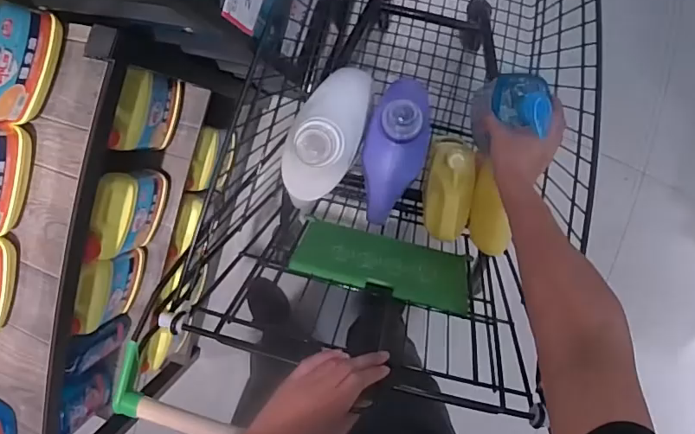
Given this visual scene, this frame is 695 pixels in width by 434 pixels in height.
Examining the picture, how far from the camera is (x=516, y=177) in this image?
61.8 cm

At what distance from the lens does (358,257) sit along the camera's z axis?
0.745 meters

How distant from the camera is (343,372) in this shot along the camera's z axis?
519 millimetres

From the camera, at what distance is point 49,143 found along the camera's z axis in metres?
0.593

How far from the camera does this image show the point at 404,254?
757 mm

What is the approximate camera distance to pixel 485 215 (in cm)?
84.2

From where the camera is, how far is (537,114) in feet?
2.115
